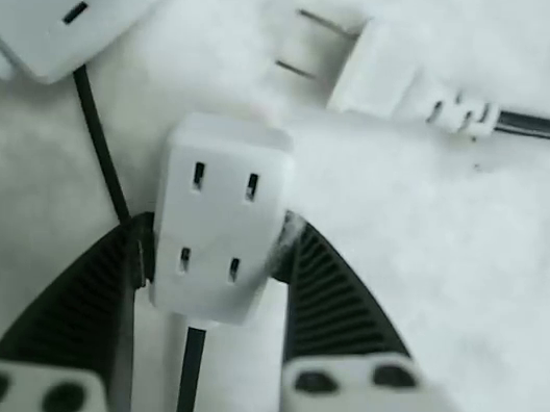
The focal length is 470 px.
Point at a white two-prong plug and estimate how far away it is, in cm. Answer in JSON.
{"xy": [379, 81], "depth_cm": 11.3}
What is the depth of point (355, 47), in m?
0.112
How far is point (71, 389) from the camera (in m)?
0.072
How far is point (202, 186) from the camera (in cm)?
11.4
